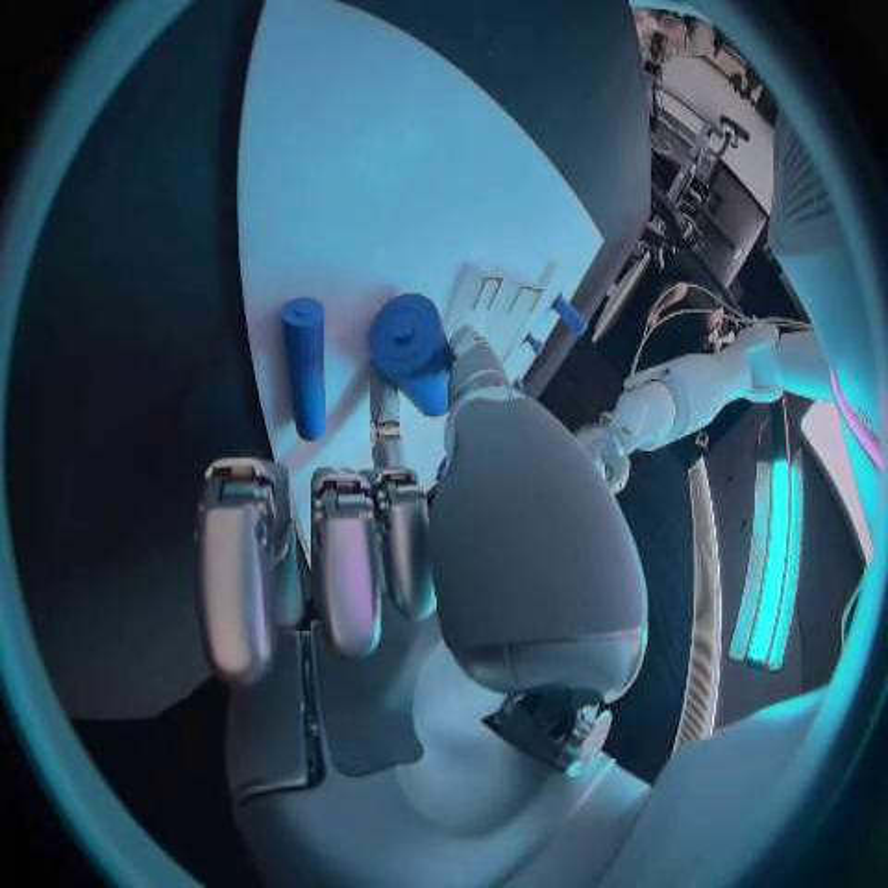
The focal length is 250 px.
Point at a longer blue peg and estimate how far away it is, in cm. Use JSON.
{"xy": [304, 365], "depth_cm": 7.6}
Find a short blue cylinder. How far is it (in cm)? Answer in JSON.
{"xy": [411, 346], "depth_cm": 10.7}
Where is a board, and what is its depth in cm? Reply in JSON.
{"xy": [407, 169], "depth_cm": 6.8}
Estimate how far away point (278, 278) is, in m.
0.064
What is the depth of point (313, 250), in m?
0.066
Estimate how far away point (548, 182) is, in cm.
11.5
